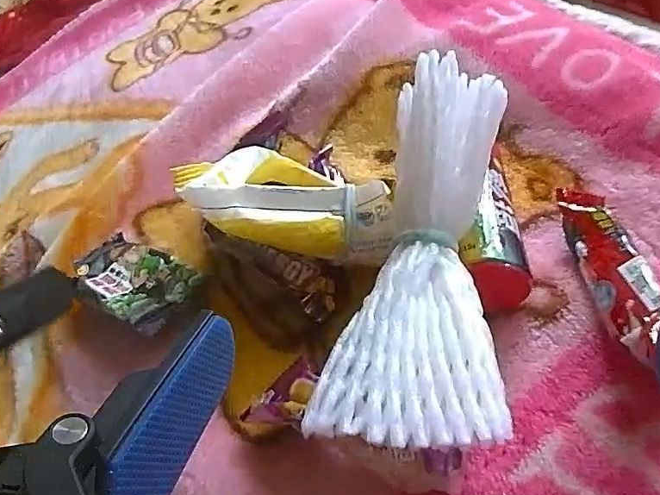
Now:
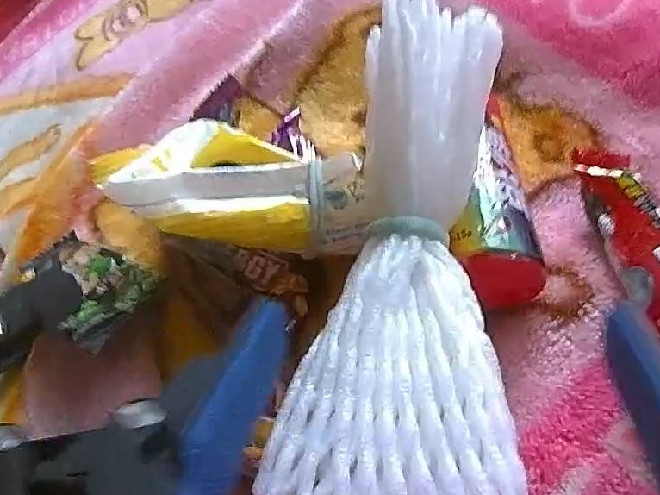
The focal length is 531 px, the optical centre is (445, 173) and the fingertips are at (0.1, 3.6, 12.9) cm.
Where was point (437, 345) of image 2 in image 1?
[448, 321]
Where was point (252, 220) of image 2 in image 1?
[298, 229]
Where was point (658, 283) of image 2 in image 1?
[619, 292]
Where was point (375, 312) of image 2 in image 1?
[402, 295]
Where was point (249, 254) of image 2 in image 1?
[288, 259]
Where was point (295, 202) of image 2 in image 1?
[333, 218]
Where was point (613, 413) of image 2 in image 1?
[581, 393]
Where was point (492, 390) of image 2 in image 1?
[488, 356]
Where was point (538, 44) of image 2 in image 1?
[535, 102]
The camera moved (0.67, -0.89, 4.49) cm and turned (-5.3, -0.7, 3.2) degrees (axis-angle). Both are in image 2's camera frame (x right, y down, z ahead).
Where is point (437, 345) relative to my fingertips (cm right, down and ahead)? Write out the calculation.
In image 1: (448, 321)
Lens distortion: small
Without the rotation = (448, 321) rotated by (5.3, 0.7, -3.2) degrees = (461, 269)
Disparity in y = 269 - 345 = -76 px
Pixels from centre = 269 - 173 = 96 px
Depth = (focal length × move down - pixels from centre × move ahead) / disparity = (531 × (-0.89) - 96 × 4.49) / (-76) = (-472.59 - 431.04) / (-76) = -903.63 / (-76) = 11.9 cm
Right of the camera = (x - centre x) × depth / focal length = (437 - 445) × 11.9 / 531 = -0.2 cm
Down from the camera = (y - centre y) × depth / focal length = (345 - 173) × 11.9 / 531 = 3.9 cm
Offset = (right, down, depth) - fingertips = (-0.2, 3.9, 11.9) - (0.1, 3.6, 12.9) = (-0.3, 0.3, -1.0) cm
Would the fingertips close on that exact spot? yes
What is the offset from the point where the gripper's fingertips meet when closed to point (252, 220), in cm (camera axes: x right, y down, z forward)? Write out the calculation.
In image 1: (298, 229)
Lens distortion: small
Without the rotation = (298, 229) rotated by (5.3, 0.7, -3.2) degrees = (308, 187)
Disparity in x = 308 - 252 = 56 px
Pixels from centre = 308 - 445 = -137 px
Depth = (focal length × move right - pixels from centre × move ahead) / disparity = (531 × 0.67 - (-137) × 4.49) / 56 = (355.77 - (-615.13)) / 56 = 970.9 / 56 = 17.3 cm
Right of the camera ≈ -6.6 cm
Down from the camera ≈ 1.6 cm
Offset = (right, down, depth) - fingertips = (-6.6, 1.6, 17.3) - (0.1, 3.6, 12.9) = (-6.7, -2.0, 4.4) cm
Would the fingertips close on that exact spot? no
